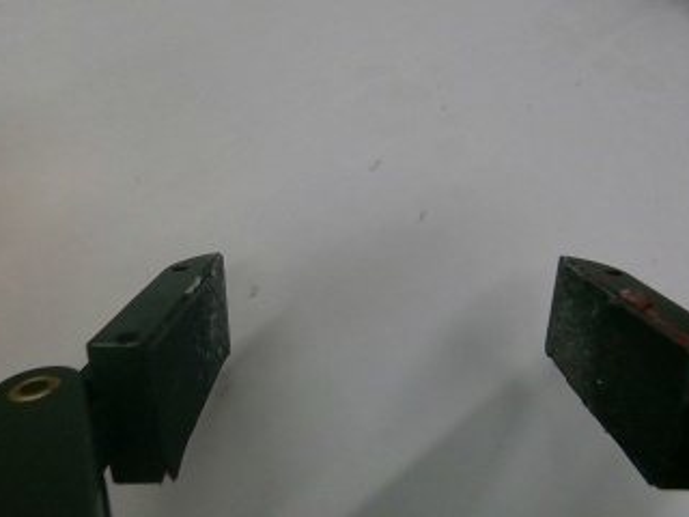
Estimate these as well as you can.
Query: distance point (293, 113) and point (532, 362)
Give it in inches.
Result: 4.1 inches
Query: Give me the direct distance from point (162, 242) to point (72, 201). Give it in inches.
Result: 1.2 inches
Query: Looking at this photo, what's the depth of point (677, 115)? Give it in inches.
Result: 6.6 inches
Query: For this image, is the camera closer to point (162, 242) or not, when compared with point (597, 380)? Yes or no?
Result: No
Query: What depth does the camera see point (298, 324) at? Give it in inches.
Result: 4.5 inches
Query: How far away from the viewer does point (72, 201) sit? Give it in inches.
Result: 5.1 inches
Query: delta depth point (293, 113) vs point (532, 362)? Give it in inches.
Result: 1.5 inches
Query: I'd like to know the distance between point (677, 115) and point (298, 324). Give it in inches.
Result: 6.2 inches
